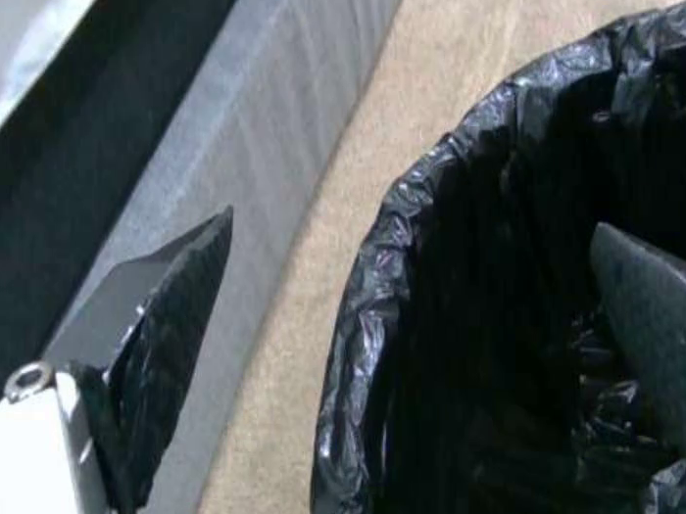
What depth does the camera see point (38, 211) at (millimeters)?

~273 mm

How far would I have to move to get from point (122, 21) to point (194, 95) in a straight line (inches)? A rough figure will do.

~3 in

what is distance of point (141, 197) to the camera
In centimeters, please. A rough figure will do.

~33 cm

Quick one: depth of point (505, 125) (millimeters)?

~189 mm

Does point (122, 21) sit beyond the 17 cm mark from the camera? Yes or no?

Yes

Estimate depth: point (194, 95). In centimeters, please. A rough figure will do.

~36 cm

